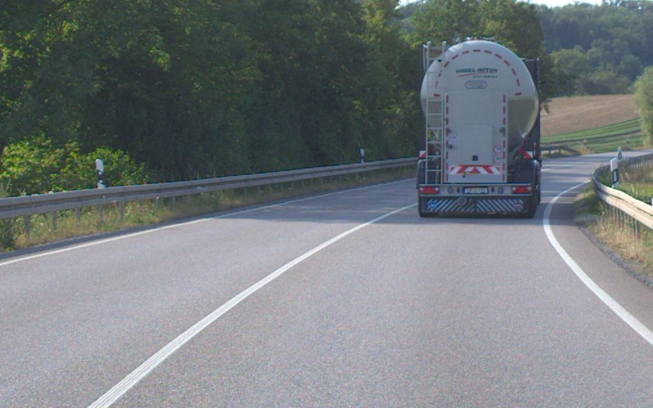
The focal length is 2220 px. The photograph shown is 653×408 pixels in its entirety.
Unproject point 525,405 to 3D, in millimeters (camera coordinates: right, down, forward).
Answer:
(1132, 1141, 12605)

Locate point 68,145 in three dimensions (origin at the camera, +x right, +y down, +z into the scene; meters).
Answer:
(-7.50, -1.70, 64.56)

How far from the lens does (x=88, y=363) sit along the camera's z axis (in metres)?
14.8

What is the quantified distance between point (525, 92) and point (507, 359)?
31083 millimetres

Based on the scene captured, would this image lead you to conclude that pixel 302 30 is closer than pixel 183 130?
No

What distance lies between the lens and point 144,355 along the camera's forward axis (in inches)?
605

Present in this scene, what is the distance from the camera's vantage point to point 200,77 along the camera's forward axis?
217 feet

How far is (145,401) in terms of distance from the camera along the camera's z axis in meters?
12.7

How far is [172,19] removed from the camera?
63816mm

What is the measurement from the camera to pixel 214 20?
6383 cm

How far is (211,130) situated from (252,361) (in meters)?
51.5

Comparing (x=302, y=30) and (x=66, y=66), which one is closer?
(x=66, y=66)

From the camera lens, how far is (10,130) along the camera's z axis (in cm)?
5651

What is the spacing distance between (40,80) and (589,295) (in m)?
35.4

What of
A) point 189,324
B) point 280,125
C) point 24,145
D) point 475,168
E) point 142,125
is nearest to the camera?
point 189,324

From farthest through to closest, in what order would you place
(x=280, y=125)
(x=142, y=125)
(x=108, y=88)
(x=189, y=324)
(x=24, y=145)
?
(x=280, y=125) → (x=142, y=125) → (x=24, y=145) → (x=108, y=88) → (x=189, y=324)

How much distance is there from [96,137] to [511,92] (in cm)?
1872

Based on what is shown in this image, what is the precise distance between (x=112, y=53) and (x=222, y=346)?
40675 mm

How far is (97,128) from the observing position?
54.5 metres

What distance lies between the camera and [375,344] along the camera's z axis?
16218 millimetres

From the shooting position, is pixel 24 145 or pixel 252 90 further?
pixel 252 90

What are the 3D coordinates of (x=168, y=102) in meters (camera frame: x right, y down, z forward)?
(-4.61, -2.94, 64.77)

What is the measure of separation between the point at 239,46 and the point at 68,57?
1295 cm
